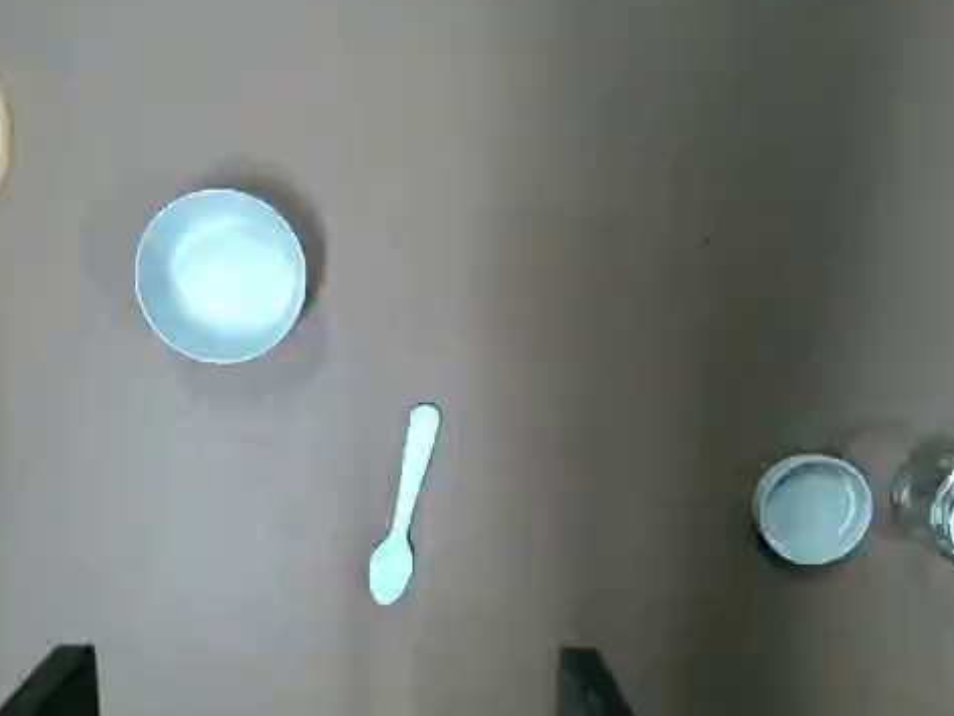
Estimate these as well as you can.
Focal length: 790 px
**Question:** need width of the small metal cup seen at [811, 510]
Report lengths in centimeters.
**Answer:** around 9.2 cm

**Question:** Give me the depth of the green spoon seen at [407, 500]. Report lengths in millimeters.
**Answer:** around 609 mm

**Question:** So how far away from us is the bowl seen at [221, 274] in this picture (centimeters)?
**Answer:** around 58.0 cm

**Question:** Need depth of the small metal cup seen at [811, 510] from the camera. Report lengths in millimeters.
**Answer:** around 597 mm

